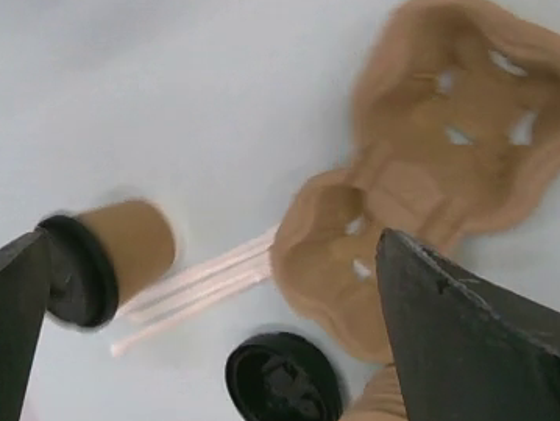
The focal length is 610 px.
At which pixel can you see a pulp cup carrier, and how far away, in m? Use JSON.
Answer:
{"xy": [448, 155], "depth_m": 0.324}

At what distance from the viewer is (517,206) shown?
29.2 cm

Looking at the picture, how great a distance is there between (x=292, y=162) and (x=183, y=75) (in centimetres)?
10.6

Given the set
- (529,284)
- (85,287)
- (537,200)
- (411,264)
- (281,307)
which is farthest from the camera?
(281,307)

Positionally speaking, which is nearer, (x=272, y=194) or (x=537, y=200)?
(x=537, y=200)

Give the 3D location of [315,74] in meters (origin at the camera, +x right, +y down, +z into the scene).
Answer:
(0.022, -0.084, 0.375)

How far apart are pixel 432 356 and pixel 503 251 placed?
249mm

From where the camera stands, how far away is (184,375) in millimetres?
538

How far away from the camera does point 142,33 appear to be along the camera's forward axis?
1.448 ft

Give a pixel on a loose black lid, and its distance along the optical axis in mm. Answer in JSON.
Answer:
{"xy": [284, 389], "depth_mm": 455}

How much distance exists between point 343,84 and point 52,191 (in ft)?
1.080

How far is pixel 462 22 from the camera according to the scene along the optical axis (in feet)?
0.940

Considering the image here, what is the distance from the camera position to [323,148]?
38.9cm

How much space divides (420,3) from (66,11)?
0.317 meters

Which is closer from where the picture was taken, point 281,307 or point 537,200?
point 537,200

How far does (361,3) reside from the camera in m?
0.345

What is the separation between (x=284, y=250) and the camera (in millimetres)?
378

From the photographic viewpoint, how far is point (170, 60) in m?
0.435

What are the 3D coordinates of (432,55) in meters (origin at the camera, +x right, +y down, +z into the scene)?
(0.076, -0.078, 0.310)
